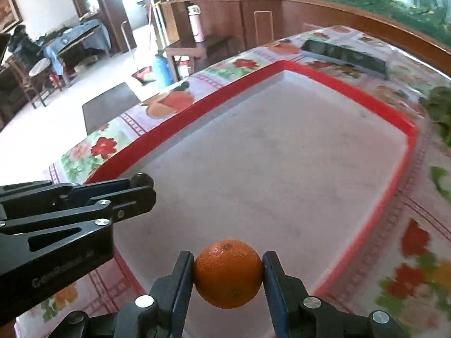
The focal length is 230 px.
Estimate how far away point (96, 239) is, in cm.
8.7
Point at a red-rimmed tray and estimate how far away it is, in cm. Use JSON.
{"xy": [287, 160], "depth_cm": 21.1}
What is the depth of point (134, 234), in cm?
18.7
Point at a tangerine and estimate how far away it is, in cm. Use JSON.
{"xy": [227, 270], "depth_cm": 10.4}
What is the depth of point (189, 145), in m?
0.239
